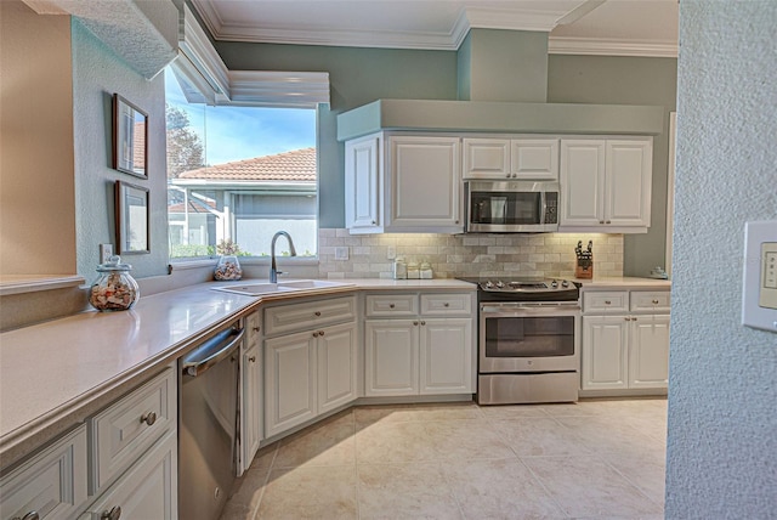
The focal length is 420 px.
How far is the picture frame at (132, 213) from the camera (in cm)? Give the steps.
Opposite edges: (132, 184), (132, 254)
True size ≈ 36.0 cm
Size in pixels = 254 - 184 = 70 px
Depth = focal length * true size / size in pixels = 420 * 36.0 / 70 = 216.0 cm
